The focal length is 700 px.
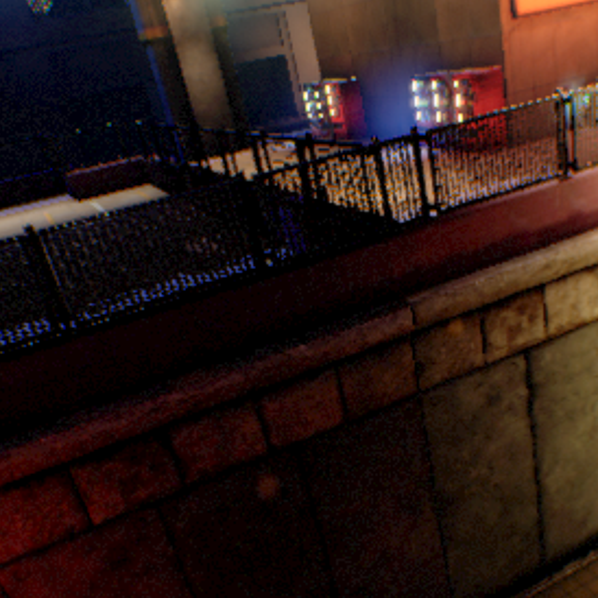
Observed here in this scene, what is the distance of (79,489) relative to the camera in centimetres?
869

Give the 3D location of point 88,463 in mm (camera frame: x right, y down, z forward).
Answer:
(-2512, 2044, 8605)

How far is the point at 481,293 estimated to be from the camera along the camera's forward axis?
32.9ft

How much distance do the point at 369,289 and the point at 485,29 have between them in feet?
40.9

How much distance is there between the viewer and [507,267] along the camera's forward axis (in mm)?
10251

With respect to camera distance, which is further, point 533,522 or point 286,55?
point 286,55

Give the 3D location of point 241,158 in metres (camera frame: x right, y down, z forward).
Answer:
(-2.08, -5.31, 28.89)

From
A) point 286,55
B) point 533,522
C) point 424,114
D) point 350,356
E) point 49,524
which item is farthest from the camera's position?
point 286,55

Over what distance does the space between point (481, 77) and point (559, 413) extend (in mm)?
10770

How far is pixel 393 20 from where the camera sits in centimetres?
2343

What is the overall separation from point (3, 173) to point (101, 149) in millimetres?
5463

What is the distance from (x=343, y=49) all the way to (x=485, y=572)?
68.6ft

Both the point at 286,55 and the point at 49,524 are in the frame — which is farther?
the point at 286,55

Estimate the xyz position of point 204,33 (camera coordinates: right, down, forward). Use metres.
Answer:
(-3.42, -9.93, 29.15)

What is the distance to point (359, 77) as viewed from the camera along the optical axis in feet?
87.8

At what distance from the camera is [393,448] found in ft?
33.8

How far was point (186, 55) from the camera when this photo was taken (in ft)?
95.4

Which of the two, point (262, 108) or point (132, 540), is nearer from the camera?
point (132, 540)

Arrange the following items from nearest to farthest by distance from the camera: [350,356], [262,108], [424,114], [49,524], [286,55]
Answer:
1. [49,524]
2. [350,356]
3. [424,114]
4. [286,55]
5. [262,108]

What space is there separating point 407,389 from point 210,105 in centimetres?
2212

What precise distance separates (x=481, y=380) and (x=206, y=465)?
4.43m

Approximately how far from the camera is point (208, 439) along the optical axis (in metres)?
9.12

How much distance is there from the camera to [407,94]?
23962mm
